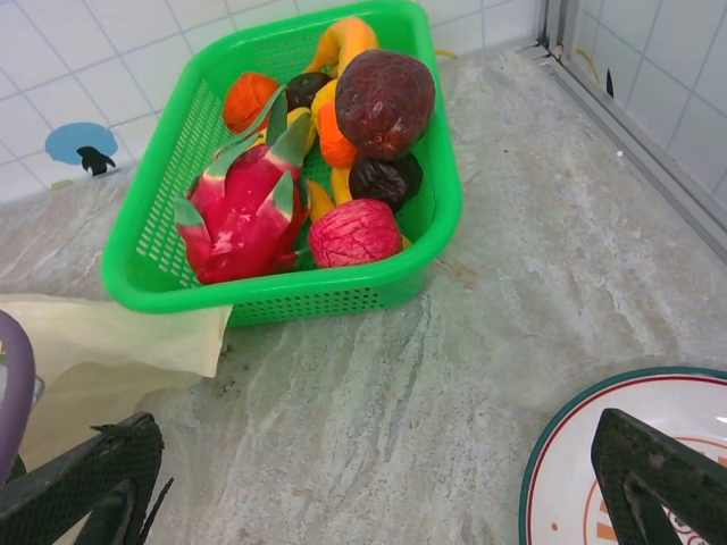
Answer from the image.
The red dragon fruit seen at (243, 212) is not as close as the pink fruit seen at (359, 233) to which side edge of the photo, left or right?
Right

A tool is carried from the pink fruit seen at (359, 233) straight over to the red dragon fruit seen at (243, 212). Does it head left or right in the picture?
Left

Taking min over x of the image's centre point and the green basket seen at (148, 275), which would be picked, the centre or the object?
The object

